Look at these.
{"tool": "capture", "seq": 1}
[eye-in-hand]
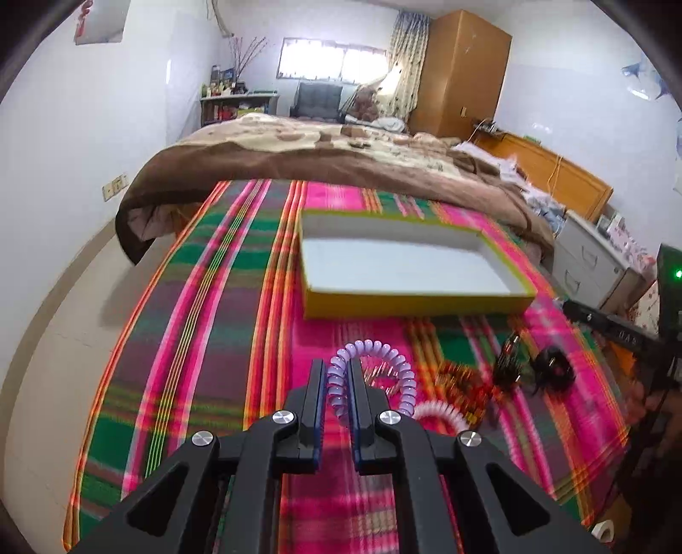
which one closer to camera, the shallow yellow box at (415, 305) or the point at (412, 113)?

The shallow yellow box at (415, 305)

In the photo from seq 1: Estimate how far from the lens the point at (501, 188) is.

41.2 inches

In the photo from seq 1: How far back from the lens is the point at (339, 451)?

5.7 inches

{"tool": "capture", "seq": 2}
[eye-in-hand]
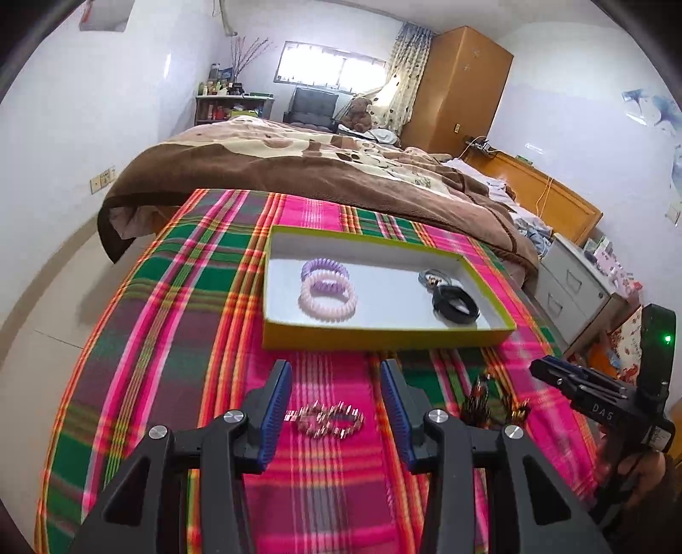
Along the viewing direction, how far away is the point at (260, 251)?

11.8 inches

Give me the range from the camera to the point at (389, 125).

94.9 inches

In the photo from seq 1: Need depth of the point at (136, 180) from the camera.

23.0 inches

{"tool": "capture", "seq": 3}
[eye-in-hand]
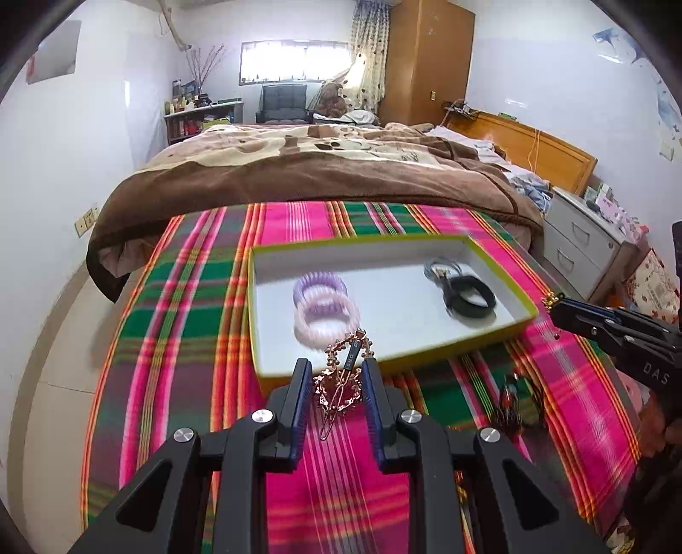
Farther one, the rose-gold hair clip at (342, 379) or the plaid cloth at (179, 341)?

The plaid cloth

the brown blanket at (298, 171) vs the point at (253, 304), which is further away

The brown blanket at (298, 171)

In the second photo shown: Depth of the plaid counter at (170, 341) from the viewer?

7.0 inches

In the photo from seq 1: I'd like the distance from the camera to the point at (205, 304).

8.3 inches

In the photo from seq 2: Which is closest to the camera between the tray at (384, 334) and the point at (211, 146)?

The tray at (384, 334)

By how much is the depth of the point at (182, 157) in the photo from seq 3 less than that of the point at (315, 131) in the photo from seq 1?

16.6 inches

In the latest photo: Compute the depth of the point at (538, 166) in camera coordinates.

42.8 inches

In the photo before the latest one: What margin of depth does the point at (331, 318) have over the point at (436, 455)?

6.9 inches

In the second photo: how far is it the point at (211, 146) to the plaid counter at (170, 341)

30.0 inches

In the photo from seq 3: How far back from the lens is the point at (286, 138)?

37.6 inches

